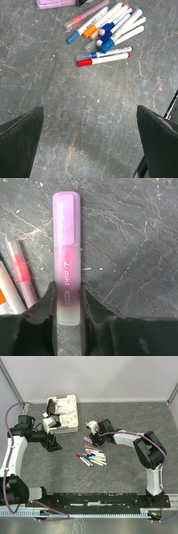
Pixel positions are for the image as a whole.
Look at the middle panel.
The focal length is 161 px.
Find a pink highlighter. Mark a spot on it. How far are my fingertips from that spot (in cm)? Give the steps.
Where the fingertips would meet: pixel (70, 285), depth ≈ 15.0 cm
Pink highlighter: pixel (66, 267), depth ≈ 13.5 cm
Ahead = object depth - fingertip depth = 13.5 - 15.0 = -1.5 cm
Right of the fingertips ≈ -0.3 cm
Down from the fingertips ≈ -1.7 cm
Total distance = √(ahead² + right² + down²) = √((-1.5)² + (-0.3)² + (-1.7)²) = 2.3 cm
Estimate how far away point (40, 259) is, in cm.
15.4
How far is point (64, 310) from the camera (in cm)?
14.1
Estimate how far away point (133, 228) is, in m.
0.143
